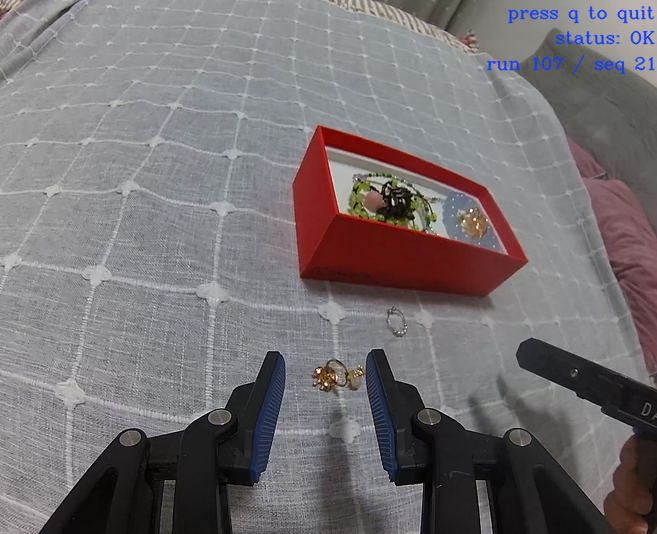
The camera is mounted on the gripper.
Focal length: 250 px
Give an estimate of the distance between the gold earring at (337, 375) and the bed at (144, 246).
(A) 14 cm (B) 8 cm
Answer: (A) 14 cm
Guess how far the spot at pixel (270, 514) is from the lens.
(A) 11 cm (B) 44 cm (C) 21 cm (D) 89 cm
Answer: (A) 11 cm
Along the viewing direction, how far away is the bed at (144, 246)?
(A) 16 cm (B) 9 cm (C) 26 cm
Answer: (A) 16 cm
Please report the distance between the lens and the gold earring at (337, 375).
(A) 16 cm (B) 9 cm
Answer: (A) 16 cm
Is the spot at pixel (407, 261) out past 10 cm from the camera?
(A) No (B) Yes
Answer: (B) Yes
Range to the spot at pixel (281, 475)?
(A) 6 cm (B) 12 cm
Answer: (B) 12 cm
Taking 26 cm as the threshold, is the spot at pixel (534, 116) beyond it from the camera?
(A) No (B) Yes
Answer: (B) Yes
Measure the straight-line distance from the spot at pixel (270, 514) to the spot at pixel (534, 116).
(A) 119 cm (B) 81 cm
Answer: (B) 81 cm
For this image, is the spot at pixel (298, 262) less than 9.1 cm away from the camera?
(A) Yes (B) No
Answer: (B) No
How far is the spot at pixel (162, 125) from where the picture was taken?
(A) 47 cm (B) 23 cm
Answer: (B) 23 cm
